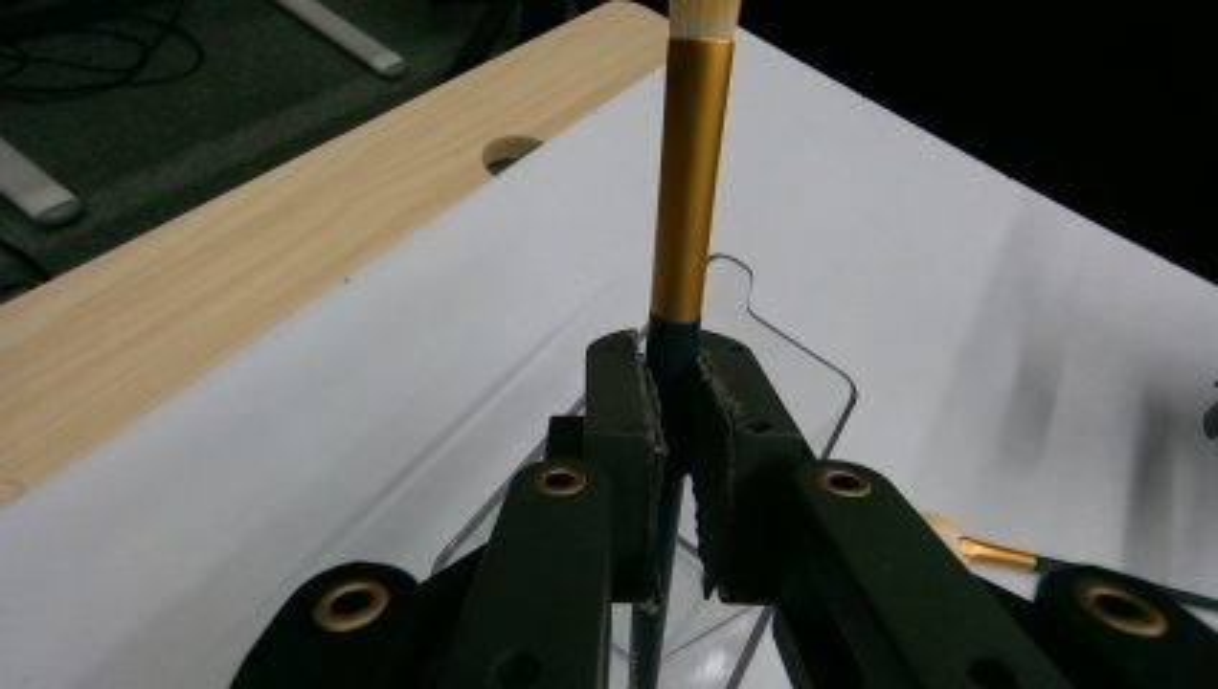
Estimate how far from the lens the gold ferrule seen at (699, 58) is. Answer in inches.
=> About 3 in.
